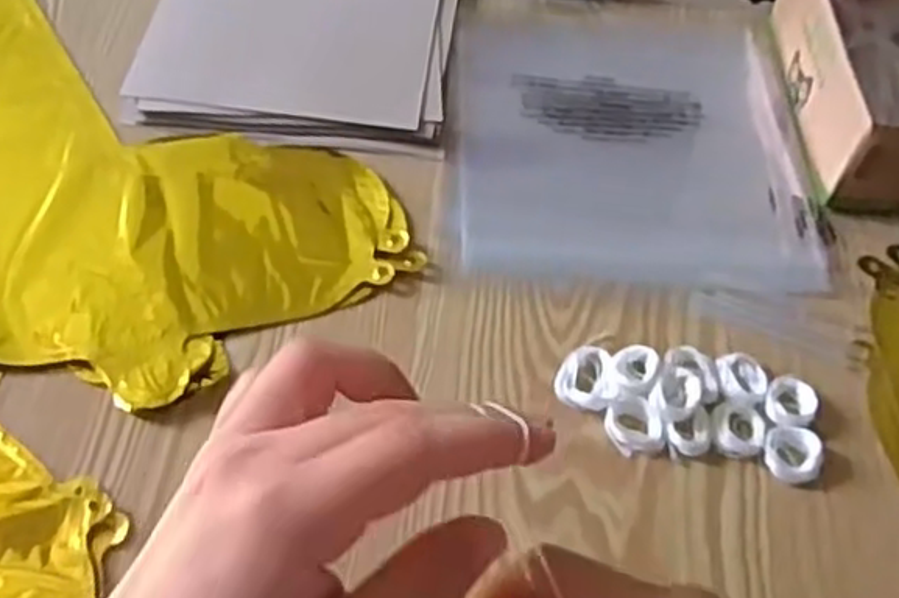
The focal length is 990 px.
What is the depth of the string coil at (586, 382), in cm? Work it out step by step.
Edges: (583, 345), (583, 410)
Actual size ≈ 3.3 cm
Size in pixels = 410 − 345 = 65 px
Depth = focal length × actual size / size in pixels = 990 × 3.3 / 65 = 50.3 cm
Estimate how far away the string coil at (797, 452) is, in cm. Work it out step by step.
Edges: (763, 456), (824, 456)
Actual size ≈ 2.9 cm
Size in pixels = 824 − 763 = 61 px
Depth = focal length × actual size / size in pixels = 990 × 2.9 / 61 = 47.1 cm
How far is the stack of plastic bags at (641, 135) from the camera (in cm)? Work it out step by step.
Edges: (454, 157), (804, 159)
Actual size ≈ 21.9 cm
Size in pixels = √((804 − 454)² + (159 − 157)²) = 350 px
Depth = focal length × actual size / size in pixels = 990 × 21.9 / 350 = 61.9 cm
